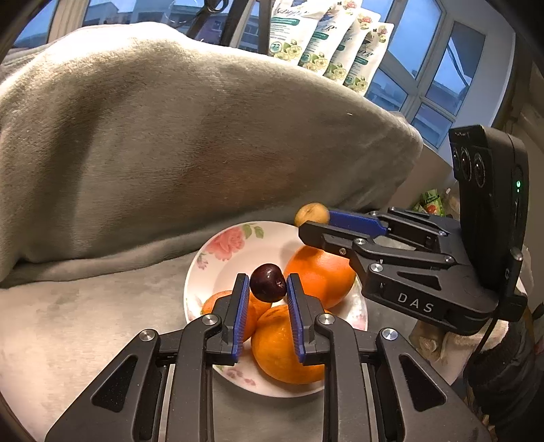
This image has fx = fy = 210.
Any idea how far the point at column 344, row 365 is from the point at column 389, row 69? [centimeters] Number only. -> 166
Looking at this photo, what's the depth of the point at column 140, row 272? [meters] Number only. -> 0.18
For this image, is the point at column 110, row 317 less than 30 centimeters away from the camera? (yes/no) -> yes
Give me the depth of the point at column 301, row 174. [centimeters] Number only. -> 22
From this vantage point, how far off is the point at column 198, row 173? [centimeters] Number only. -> 15
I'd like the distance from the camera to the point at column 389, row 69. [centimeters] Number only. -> 96
